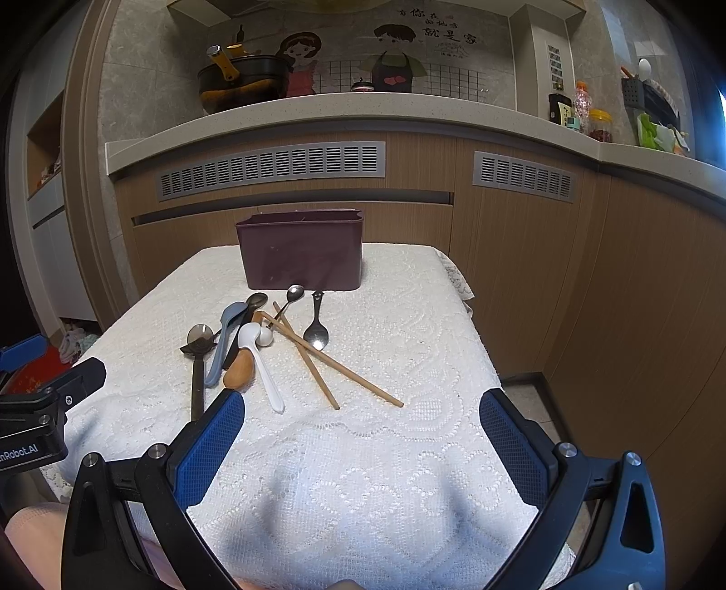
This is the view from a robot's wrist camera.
Input: For the dark purple utensil holder at (301, 253) and the spot at pixel (266, 180), whose distance to the camera is larger?
Output: The spot at pixel (266, 180)
Input: Which is the more faraway one, the spot at pixel (292, 305) or the spot at pixel (391, 235)?
Output: The spot at pixel (391, 235)
Input: Range to the spot at pixel (185, 103)?
Output: 746 mm
Input: Nearer to camera: the spot at pixel (315, 454), or the spot at pixel (425, 79)?
Output: The spot at pixel (315, 454)
Input: The dark purple utensil holder at (301, 253) from the spot at pixel (266, 180), distance?
Output: 298 mm
Input: So how far away from us is the spot at pixel (503, 135) in this picture?
Output: 469 mm
Input: Measure the spot at pixel (292, 305) to the spot at pixel (185, 103), straight line.
Output: 1116 mm
